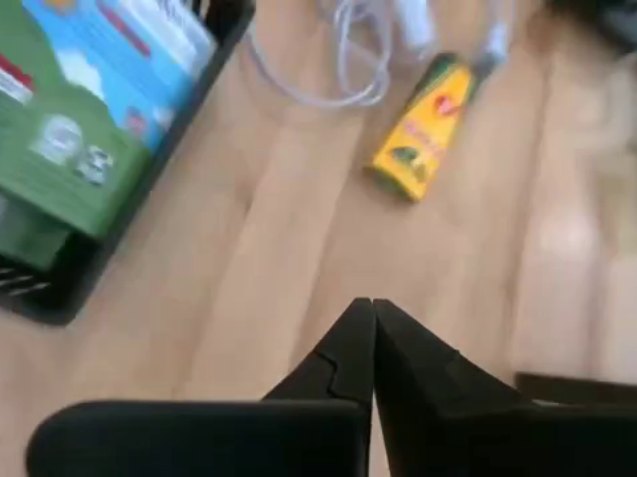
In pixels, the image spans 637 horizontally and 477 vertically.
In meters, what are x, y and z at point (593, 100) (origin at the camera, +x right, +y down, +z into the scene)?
(0.230, -0.116, 0.347)

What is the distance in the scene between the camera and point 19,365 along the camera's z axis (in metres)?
0.183

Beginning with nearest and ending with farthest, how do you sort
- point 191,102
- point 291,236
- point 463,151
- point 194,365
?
point 191,102
point 194,365
point 291,236
point 463,151

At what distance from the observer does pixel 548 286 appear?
0.967 feet

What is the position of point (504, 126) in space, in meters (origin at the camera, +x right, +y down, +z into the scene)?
(0.135, -0.081, 0.305)

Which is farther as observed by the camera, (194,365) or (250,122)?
(250,122)

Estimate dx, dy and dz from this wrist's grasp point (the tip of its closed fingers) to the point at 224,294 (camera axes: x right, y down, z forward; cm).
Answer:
(-6.2, 0.9, 10.8)

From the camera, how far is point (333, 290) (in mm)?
237

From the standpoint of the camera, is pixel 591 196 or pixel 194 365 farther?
pixel 591 196

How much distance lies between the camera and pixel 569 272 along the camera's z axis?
0.305 m

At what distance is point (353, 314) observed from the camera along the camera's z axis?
0.305 feet

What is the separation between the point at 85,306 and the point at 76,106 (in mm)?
92

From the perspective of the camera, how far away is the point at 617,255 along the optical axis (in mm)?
327

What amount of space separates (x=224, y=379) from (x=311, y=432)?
18.8 cm

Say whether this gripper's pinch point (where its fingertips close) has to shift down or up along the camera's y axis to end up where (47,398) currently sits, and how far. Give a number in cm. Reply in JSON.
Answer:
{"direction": "down", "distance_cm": 4.8}

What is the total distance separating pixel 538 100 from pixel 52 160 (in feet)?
1.058

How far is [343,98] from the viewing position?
10.19 inches

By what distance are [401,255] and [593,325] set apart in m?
0.169

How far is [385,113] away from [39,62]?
0.186m

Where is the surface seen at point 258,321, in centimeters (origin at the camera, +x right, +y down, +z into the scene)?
(-3.0, 4.2, 22.0)

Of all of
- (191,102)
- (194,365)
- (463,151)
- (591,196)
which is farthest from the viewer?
(591,196)

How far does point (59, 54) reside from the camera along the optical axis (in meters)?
0.140

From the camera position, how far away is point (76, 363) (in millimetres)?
190

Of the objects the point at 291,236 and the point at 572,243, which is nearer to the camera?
the point at 291,236

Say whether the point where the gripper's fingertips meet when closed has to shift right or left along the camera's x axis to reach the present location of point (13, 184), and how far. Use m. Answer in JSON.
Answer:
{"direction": "left", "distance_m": 0.109}

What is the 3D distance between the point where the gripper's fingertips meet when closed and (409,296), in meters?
0.151

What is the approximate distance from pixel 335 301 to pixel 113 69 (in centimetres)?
14.9
